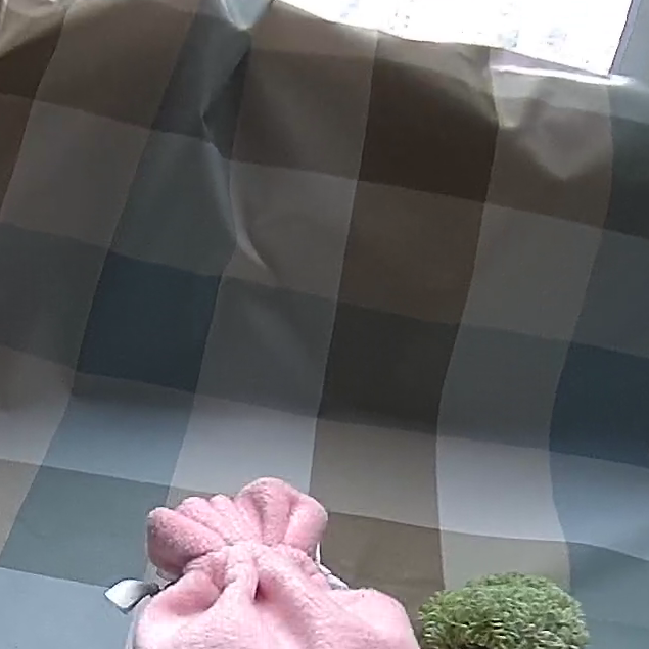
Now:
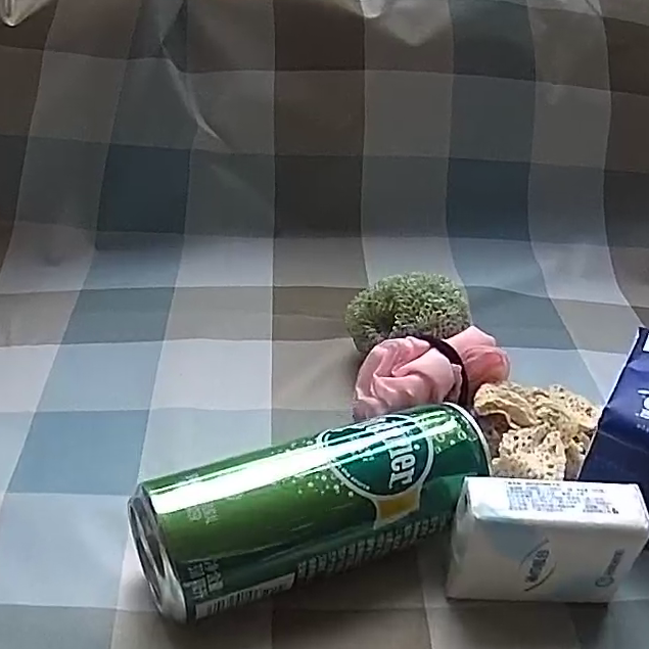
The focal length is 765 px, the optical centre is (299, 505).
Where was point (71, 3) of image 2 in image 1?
[81, 36]
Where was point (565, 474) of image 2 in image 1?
out of view
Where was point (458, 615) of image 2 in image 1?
out of view
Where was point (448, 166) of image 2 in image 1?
[568, 353]
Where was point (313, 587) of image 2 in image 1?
out of view
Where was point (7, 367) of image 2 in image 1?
out of view
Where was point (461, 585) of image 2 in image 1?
out of view
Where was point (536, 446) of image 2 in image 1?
out of view
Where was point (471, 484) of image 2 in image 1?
out of view
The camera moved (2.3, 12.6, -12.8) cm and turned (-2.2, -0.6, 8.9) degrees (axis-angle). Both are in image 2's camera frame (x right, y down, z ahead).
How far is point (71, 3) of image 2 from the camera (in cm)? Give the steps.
Match in image 1: (81, 36)
Lens distortion: too large to triangulate
Depth ≈ 41.2 cm
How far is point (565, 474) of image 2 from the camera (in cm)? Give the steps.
Match in image 1: out of view, so can't triangulate
Depth ≈ 34.3 cm
